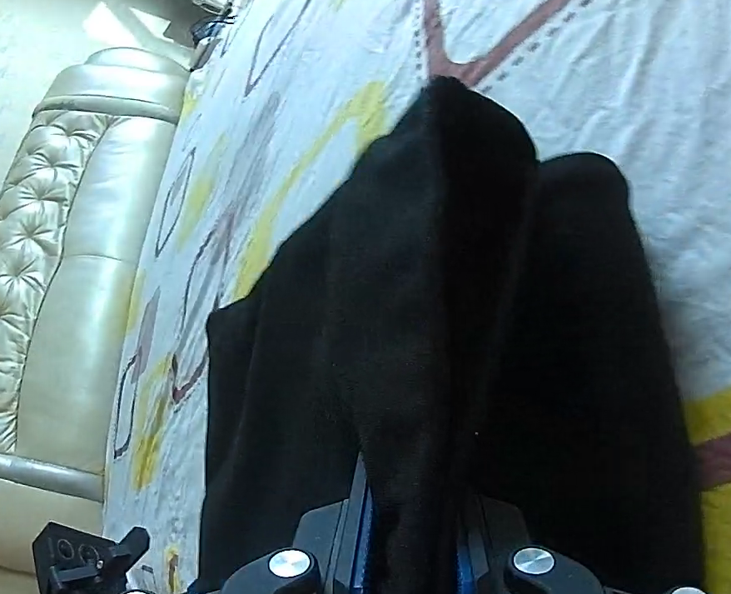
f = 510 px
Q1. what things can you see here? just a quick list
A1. black cloth, patterned bedsheet, cream headboard, gripper, small black device

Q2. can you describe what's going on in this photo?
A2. a gripper is holding or pressing on a piece of black cloth that's lying on a bed. the bed has a white sheet with yellow, grey and reddish-brown patterns, and there's a shiny cream padded headboard on the left. a small black device pokes in at the bottom left corner.

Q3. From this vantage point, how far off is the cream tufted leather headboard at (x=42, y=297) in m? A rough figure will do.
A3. 1.2

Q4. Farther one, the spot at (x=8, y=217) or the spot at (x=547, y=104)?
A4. spot at (x=8, y=217)

